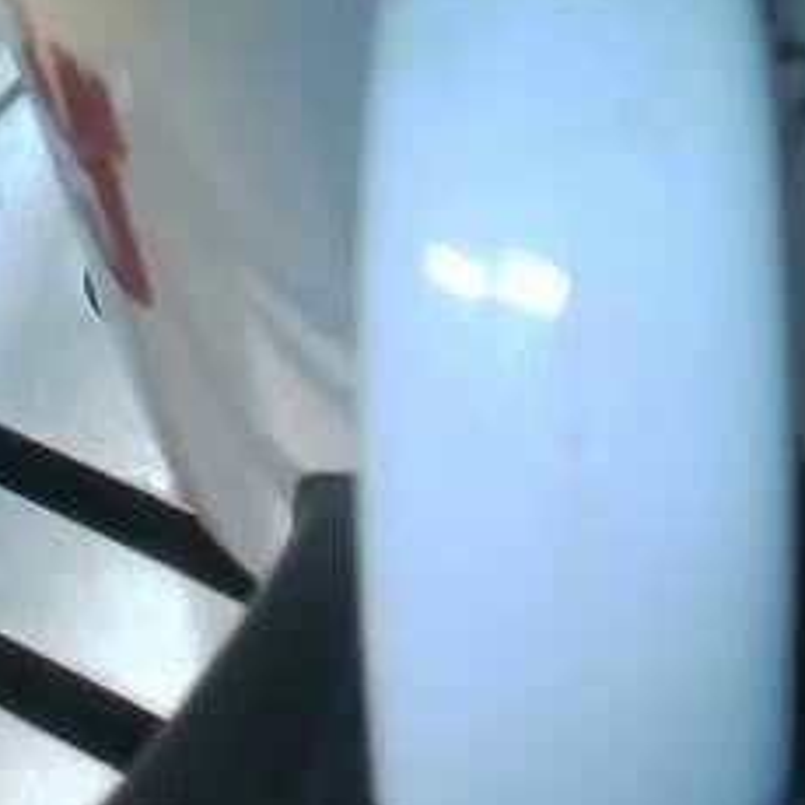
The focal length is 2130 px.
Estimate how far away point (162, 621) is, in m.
0.163
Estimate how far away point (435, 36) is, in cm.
8.8
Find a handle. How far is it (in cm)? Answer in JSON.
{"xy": [575, 358], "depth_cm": 7.9}
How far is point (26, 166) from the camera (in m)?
0.200
